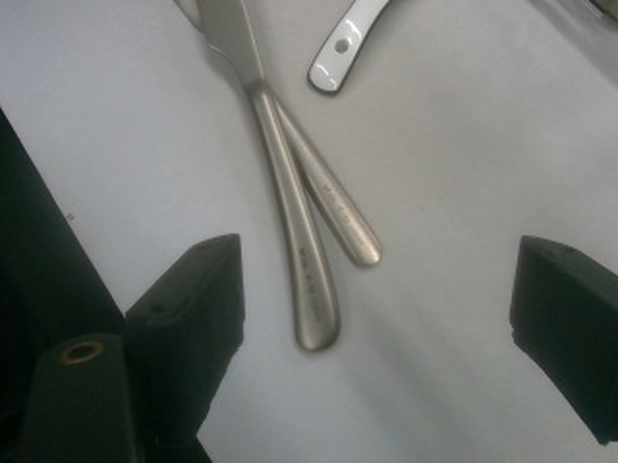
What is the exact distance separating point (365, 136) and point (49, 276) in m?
0.16

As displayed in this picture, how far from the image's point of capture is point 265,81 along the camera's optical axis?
0.598 feet

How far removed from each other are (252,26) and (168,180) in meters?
0.09

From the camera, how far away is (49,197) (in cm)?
19.8

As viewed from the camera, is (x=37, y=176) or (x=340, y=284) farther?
(x=37, y=176)

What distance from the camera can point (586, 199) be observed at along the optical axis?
0.569 feet

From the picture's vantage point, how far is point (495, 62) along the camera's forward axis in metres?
0.19

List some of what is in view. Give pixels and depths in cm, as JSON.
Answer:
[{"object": "white spoon", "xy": [350, 39], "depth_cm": 18.5}]

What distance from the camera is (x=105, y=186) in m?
0.18

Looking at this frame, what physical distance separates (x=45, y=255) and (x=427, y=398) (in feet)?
0.59

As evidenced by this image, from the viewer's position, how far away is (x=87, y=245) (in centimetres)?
17.7

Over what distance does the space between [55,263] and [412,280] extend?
162mm

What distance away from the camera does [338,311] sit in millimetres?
163

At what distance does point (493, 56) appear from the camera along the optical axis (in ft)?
0.64

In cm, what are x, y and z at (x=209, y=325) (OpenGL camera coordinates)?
(-1.9, -1.8, -8.1)

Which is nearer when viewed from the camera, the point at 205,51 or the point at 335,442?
the point at 335,442

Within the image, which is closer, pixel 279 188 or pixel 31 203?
pixel 279 188

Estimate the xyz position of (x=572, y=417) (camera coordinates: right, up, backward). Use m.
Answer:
(0.100, -0.071, -0.151)
